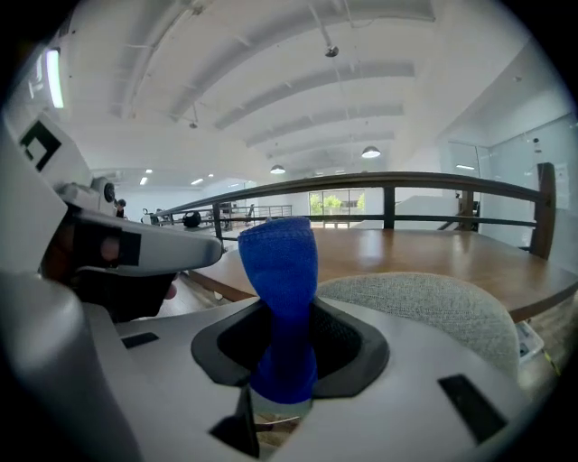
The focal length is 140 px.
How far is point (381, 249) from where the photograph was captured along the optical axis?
0.339 meters

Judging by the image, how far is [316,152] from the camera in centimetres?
535.6

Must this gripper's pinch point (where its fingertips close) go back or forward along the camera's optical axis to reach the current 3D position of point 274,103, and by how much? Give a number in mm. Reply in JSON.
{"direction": "forward", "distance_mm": 2736}

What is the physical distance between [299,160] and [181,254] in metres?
6.915

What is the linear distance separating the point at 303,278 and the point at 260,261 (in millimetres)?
31

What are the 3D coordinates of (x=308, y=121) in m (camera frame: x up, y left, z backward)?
(3.431, -0.588, -3.610)

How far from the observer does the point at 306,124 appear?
3.742 meters

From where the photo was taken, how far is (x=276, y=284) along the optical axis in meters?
0.086

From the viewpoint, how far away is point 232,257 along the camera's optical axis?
0.345 m

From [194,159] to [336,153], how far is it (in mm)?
5696

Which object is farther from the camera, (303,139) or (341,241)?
(303,139)

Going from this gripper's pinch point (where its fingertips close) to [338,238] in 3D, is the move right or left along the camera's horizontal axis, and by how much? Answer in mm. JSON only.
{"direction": "right", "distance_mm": 192}

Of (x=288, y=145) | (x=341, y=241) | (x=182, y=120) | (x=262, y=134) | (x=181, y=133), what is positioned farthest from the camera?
(x=288, y=145)

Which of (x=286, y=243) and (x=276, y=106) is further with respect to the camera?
(x=276, y=106)

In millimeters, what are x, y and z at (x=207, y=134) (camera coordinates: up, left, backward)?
(3129, 2693, -3535)

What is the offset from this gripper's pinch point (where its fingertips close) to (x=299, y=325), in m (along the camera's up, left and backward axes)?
(-0.014, -0.014, 0.021)

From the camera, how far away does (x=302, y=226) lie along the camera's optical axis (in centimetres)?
9.4

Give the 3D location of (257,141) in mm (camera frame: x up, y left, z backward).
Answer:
(3336, 1188, -4514)

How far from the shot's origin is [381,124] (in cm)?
324.2

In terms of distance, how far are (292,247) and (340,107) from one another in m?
4.663

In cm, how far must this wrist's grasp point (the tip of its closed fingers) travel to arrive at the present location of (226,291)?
15.5

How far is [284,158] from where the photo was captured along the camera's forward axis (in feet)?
19.268

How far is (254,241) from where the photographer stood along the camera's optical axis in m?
0.091

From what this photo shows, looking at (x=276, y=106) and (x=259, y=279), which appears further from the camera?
(x=276, y=106)

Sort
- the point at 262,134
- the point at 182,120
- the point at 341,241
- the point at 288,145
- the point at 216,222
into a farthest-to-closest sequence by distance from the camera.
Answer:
the point at 288,145, the point at 262,134, the point at 182,120, the point at 216,222, the point at 341,241

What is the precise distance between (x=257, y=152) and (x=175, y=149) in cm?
319.4

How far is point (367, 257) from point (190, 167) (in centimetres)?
590.7
